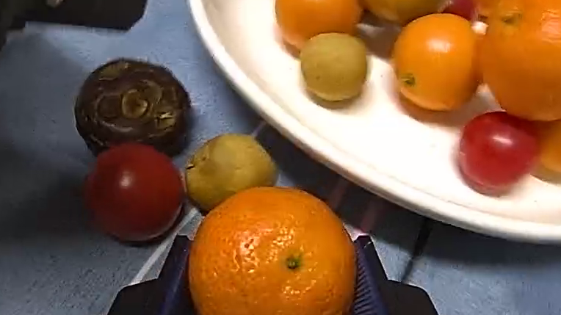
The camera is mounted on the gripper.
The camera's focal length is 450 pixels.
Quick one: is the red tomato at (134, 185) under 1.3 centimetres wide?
Nope

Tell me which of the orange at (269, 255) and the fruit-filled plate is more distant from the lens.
The fruit-filled plate

